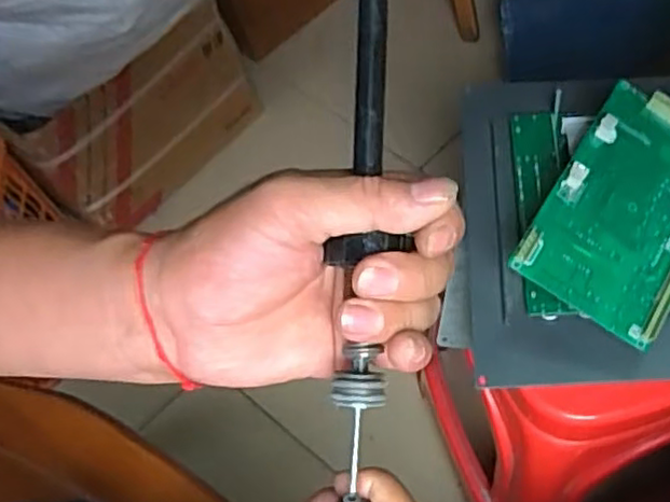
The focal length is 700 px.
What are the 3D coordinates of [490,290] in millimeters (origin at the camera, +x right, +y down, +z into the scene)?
(126, 32, 558)

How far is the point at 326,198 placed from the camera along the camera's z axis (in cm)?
26.8

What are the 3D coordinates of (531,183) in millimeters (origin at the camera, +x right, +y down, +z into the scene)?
(171, -59, 597)

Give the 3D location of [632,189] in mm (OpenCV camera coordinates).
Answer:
(230, -50, 517)

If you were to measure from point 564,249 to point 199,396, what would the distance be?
0.720 meters

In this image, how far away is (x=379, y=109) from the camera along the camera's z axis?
0.292 m

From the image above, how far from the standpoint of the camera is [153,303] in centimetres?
28.8

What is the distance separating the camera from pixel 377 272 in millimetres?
270

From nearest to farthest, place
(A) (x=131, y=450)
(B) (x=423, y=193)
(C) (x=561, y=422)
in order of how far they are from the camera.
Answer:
(B) (x=423, y=193), (C) (x=561, y=422), (A) (x=131, y=450)

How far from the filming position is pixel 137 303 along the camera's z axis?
291 millimetres

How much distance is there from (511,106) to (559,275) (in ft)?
0.744

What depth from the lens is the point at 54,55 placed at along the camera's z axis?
3.271 ft

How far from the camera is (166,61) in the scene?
1.158 m

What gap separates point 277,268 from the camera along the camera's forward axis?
275 millimetres

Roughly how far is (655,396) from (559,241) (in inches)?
6.83

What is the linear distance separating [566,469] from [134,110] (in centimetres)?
84.1

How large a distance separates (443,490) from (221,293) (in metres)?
0.791

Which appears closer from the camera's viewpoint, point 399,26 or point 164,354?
point 164,354

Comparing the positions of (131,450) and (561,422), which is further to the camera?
(131,450)

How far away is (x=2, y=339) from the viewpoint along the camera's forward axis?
1.054 feet

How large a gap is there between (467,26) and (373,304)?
119.9 centimetres

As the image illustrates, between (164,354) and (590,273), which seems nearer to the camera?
(164,354)

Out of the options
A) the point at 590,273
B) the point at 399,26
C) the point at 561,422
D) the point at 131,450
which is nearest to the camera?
the point at 590,273
